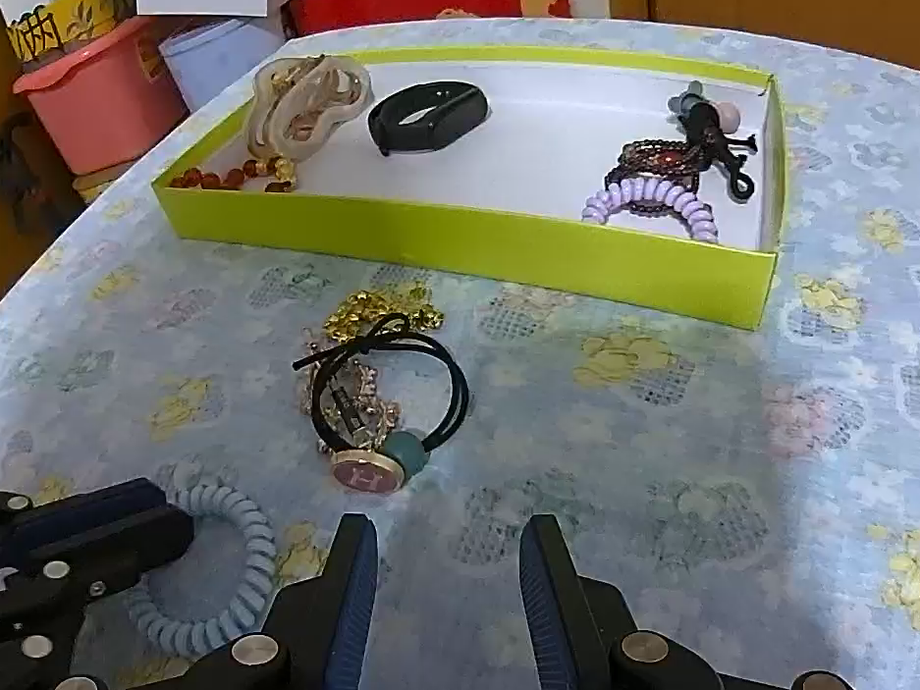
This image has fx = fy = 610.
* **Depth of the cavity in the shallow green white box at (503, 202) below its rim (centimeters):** 3
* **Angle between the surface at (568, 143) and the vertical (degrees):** 90
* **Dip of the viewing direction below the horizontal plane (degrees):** 47
